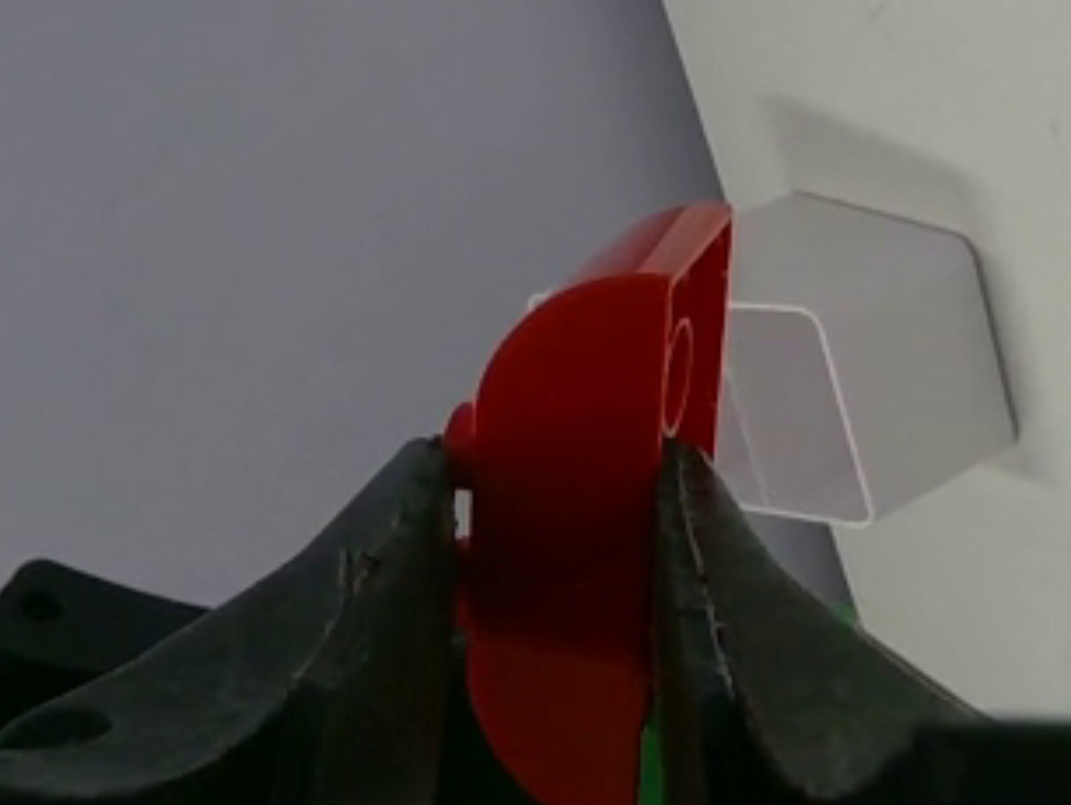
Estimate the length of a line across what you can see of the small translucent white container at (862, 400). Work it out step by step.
Real size: about 12.3 cm
Opposite edges: (858, 521), (885, 214)
Size in pixels = sqrt((885 - 858)^2 + (521 - 214)^2) = 308 px
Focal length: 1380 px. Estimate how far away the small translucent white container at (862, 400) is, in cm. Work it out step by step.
Distance = focal length * real size / size in pixels = 1380 * 12.3 / 308 = 55.1 cm
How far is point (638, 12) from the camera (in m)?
0.729
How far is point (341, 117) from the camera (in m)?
0.690
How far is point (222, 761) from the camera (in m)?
0.065
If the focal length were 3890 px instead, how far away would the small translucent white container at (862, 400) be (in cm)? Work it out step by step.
Distance = focal length * real size / size in pixels = 3890 * 12.3 / 308 = 155.3 cm
